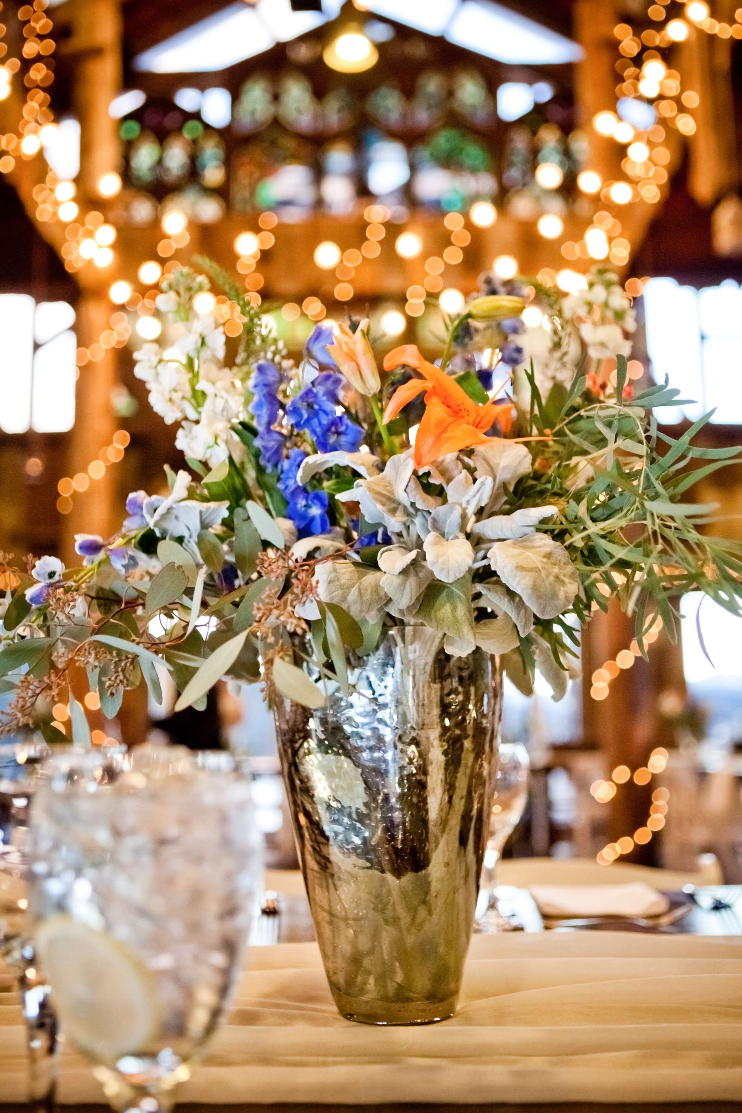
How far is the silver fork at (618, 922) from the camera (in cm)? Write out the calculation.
Endpoints: (544, 928), (689, 913)
Physical size ≈ 15.1 cm
Size in pixels = √((689 - 544)² + (928 - 913)²) = 146 px
Focal length ≈ 1060 px
Depth = focal length × physical size / size in pixels = 1060 × 15.1 / 146 = 109.6 cm
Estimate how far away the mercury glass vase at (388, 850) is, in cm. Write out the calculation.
Endpoints: (391, 628), (391, 1025)
Physical size ≈ 25.1 cm
Size in pixels = 1025 - 628 = 397 px
Depth = focal length × physical size / size in pixels = 1060 × 25.1 / 397 = 67.0 cm
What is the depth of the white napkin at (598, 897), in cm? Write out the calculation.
Endpoints: (534, 899), (666, 899)
Physical size ≈ 14.7 cm
Size in pixels = 666 - 534 = 132 px
Depth = focal length × physical size / size in pixels = 1060 × 14.7 / 132 = 118.0 cm
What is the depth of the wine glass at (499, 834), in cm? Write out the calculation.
Endpoints: (513, 743), (493, 932)
Physical size ≈ 20.0 cm
Size in pixels = √((513 - 493)² + (932 - 743)²) = 190 px
Depth = focal length × physical size / size in pixels = 1060 × 20.0 / 190 = 111.6 cm
